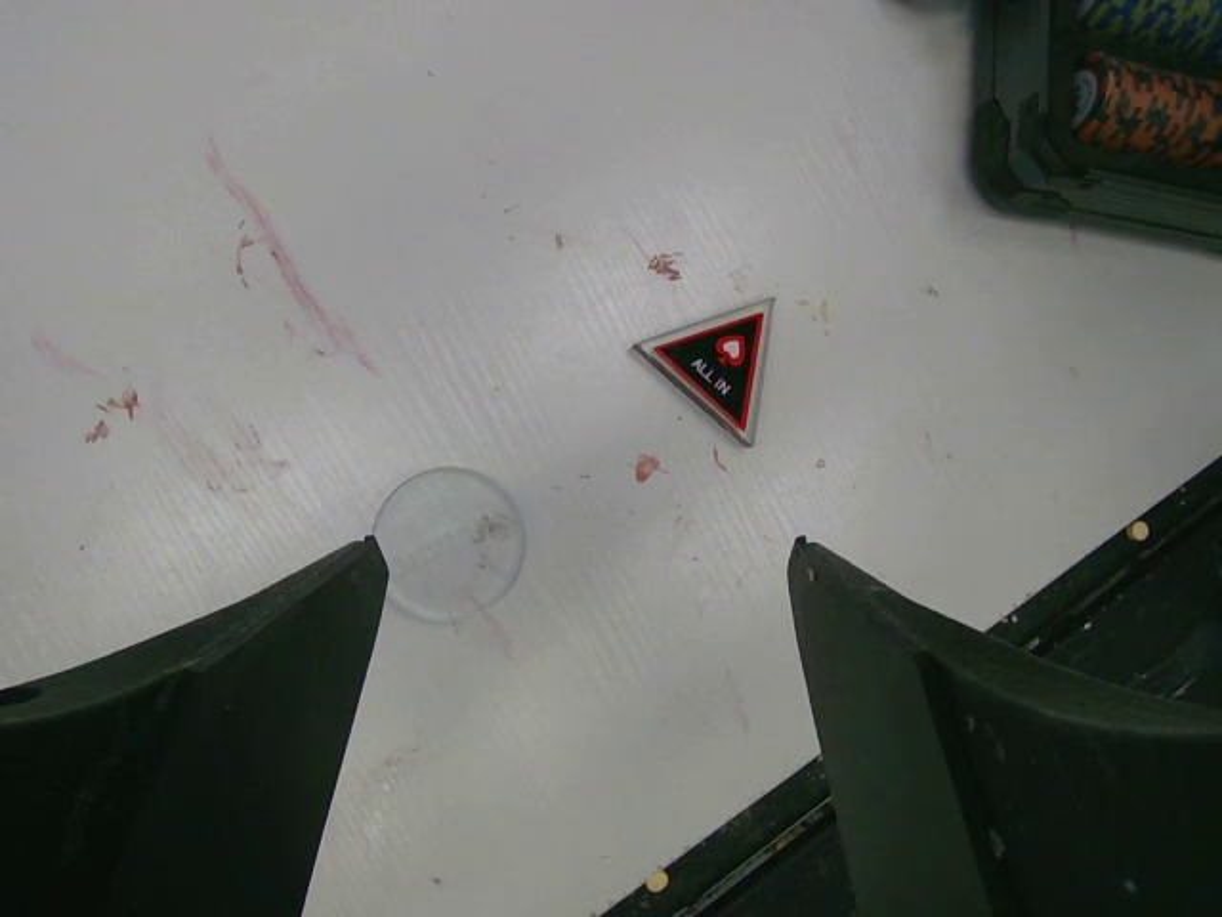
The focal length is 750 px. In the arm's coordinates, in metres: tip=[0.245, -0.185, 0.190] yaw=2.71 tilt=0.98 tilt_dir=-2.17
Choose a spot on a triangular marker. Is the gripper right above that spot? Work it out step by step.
Triangular marker: pixel (711, 358)
Spot straight below the gripper: (505, 546)
Gap right in the image ≈ 0.090 m
Gap up in the image ≈ 0.083 m
Image right, in the arm's axes = (cos(yaw), sin(yaw)) = (cos(2.71), sin(2.71)) = (-0.908, 0.418)
Image up, in the arm's axes = (-sin(yaw), cos(yaw)) = (-0.418, -0.908)
Move = gap right × image right + gap up × image up = 0.090 × (-0.908, 0.418) + 0.083 × (-0.418, -0.908) = (-0.116, -0.038) m
Goal = tip + move = (0.245, -0.185) + (-0.116, -0.038) = (0.129, -0.223) m
Distance to move = √((-0.116)² + (-0.038)²) = 0.122 m
Lined up (within 0.02 m)? 0.122 ≥ 0.02, so no
